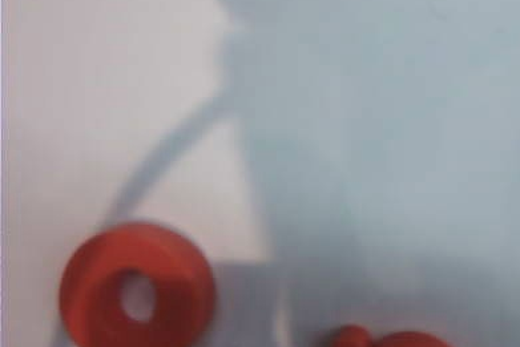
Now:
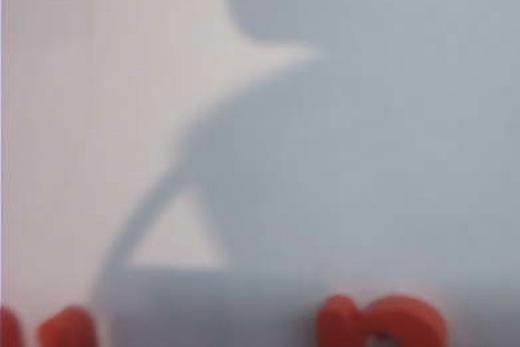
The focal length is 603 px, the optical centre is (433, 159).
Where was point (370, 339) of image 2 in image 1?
moved
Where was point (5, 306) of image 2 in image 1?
out of view
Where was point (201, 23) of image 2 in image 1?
out of view
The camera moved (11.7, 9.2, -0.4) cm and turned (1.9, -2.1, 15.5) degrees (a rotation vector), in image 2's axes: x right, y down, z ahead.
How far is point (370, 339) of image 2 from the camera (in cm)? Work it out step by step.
In image 1: it moved, so can't triangulate
Depth by eye ≈ 10.7 cm
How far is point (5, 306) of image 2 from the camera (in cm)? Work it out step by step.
In image 1: out of view, so can't triangulate
Depth by eye ≈ 11.3 cm
